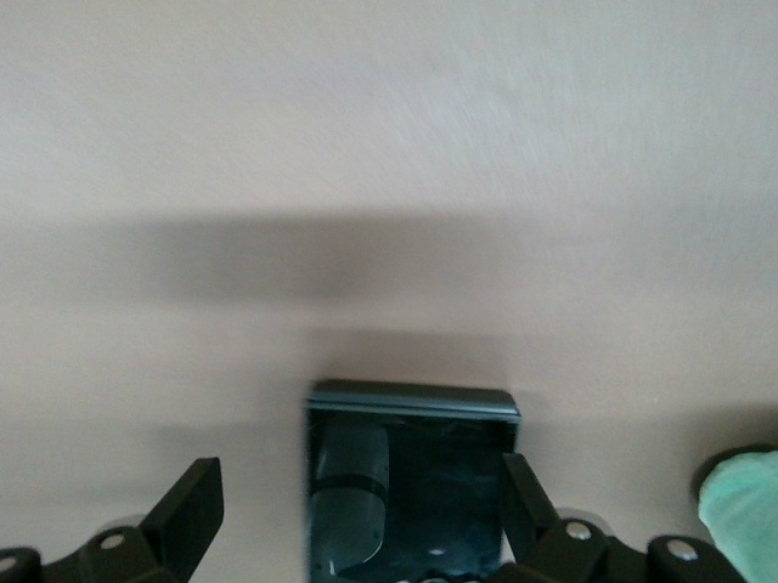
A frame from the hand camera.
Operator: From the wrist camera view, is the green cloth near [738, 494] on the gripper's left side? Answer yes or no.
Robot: No.
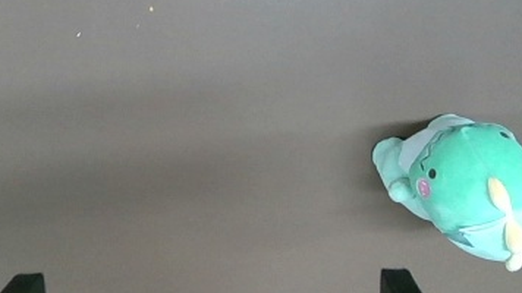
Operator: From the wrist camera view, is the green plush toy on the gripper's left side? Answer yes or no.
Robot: No.
